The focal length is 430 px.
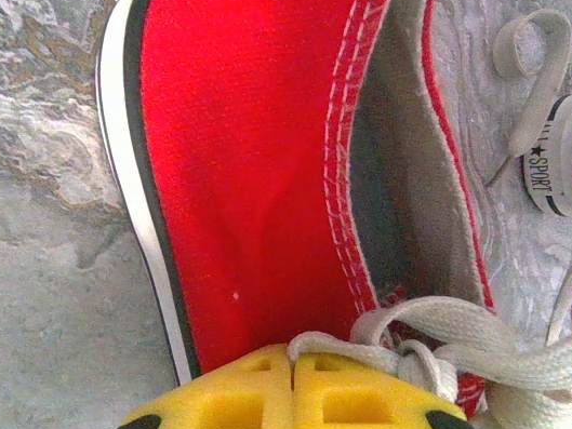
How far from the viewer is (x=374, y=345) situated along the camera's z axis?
82 millimetres

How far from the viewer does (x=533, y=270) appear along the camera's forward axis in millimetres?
236

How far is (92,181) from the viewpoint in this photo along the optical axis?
0.10m

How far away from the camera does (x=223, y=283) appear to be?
94mm

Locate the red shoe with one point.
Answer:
(255,145)

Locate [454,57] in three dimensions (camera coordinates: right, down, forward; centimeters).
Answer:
(7.3, -6.8, 18.2)

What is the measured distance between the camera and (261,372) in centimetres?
7.9

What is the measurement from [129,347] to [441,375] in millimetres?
74

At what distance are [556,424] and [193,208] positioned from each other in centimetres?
8.6

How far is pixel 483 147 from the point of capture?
199mm

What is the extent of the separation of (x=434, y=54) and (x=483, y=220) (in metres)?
0.08

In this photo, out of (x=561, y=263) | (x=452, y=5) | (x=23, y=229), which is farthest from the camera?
(x=561, y=263)

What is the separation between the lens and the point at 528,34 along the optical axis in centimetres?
22.0

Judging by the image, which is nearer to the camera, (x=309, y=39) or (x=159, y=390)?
(x=309, y=39)

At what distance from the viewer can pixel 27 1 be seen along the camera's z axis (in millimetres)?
90

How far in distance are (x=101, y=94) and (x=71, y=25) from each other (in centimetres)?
1.7

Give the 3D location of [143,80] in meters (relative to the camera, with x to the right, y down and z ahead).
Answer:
(-0.029, -0.027, 0.084)

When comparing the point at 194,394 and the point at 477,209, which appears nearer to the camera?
the point at 194,394
